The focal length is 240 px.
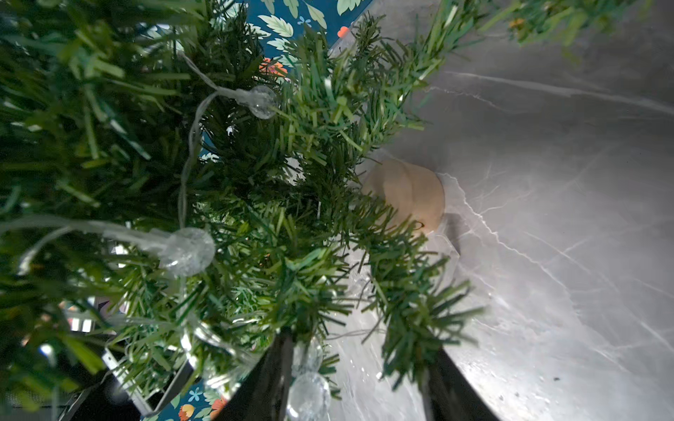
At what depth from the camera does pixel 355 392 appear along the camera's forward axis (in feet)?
1.087

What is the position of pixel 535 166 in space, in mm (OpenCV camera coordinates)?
(146, -28, 183)

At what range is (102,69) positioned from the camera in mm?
67

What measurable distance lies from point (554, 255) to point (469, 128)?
125 mm

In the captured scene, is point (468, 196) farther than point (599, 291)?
Yes

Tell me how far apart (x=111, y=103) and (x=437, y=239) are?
25.1 cm

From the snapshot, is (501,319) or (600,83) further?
(501,319)

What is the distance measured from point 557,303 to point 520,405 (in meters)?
0.079

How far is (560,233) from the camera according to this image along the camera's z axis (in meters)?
0.168

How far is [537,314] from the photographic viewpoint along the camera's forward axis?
6.82 inches

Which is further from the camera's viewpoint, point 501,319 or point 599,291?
point 501,319

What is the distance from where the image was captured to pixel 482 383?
0.199 meters

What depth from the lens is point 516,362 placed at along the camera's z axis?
0.181 meters

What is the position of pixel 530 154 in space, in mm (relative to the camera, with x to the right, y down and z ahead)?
(144, -37, 187)

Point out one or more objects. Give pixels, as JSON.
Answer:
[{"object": "clear bulb", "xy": [308, 395]}]

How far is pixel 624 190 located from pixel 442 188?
12.4 cm

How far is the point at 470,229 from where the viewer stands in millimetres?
220
